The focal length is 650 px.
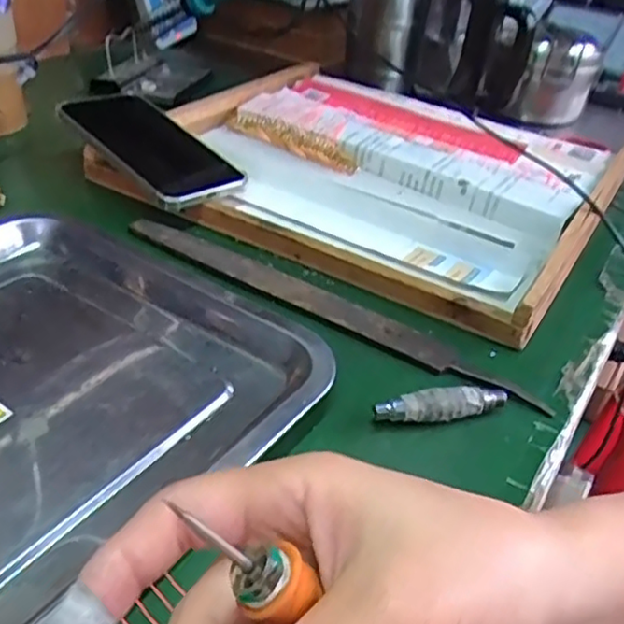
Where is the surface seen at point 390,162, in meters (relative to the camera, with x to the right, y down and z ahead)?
(0.069, -0.132, 0.572)

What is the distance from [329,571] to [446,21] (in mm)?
728

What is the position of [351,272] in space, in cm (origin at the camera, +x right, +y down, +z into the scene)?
(2.7, -2.7, 43.5)

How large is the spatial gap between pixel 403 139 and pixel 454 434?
13.83 inches

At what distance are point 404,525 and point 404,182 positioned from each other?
1.456 feet

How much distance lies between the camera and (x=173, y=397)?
0.335 metres

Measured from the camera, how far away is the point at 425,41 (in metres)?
0.746

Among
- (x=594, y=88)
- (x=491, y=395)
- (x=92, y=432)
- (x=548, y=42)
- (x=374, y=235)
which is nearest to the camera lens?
(x=92, y=432)

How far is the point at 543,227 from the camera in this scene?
0.503m

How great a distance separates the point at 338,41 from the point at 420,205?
1.389ft

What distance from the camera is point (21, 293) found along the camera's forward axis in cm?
39.3

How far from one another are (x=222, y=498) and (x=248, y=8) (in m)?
0.848

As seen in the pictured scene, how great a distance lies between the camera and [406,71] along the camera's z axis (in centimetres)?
80.7

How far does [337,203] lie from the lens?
50.7 centimetres

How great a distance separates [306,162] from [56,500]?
1.303 feet

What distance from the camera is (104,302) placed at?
395 millimetres

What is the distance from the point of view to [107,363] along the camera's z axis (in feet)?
1.144

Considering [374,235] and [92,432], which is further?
[374,235]

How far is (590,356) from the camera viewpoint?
393mm

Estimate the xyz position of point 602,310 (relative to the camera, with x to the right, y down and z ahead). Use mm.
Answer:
(197, -1, 441)

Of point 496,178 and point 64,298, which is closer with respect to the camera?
point 64,298

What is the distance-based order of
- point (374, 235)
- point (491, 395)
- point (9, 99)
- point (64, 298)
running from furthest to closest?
point (9, 99) → point (374, 235) → point (64, 298) → point (491, 395)

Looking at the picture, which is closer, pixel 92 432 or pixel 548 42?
pixel 92 432
